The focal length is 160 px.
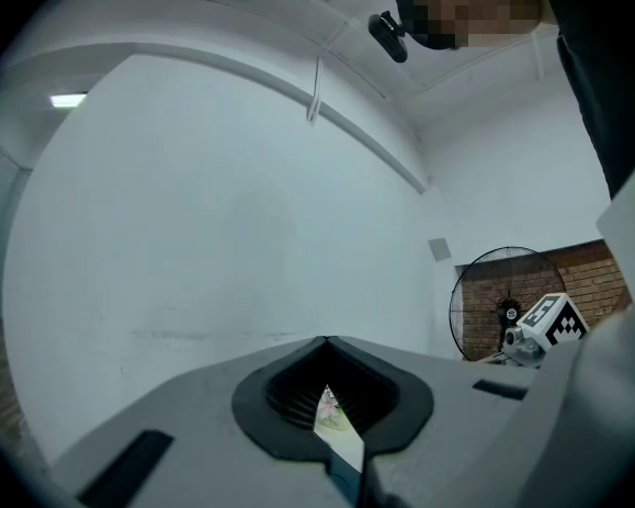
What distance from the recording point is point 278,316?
49.3cm

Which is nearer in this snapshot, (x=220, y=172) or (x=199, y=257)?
(x=199, y=257)

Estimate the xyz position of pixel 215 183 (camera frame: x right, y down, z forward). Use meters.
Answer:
(-0.312, -0.215, 0.441)

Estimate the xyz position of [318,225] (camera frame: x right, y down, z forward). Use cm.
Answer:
(0.4, -11.1, 63.5)

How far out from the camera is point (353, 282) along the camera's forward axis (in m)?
0.694

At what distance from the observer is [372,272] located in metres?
0.775

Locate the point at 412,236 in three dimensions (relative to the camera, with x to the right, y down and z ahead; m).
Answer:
(0.698, -0.131, 1.104)

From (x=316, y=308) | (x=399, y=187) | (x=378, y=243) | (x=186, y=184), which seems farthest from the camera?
(x=399, y=187)

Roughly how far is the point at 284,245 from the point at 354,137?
0.850 m

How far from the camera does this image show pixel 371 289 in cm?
75.3

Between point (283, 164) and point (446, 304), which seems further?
point (446, 304)

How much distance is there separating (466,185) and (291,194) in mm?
1645

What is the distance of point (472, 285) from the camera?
1.140 m

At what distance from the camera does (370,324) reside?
2.345 feet

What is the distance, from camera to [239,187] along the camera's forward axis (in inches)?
19.05

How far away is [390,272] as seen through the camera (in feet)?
2.845

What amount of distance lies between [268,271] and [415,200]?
1344mm

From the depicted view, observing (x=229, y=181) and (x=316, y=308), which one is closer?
(x=229, y=181)

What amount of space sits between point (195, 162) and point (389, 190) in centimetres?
106.1

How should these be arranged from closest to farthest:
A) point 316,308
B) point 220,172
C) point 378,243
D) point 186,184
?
point 186,184
point 220,172
point 316,308
point 378,243

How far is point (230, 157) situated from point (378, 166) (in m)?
0.908

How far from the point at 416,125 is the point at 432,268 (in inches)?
68.24

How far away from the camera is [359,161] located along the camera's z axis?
867 millimetres
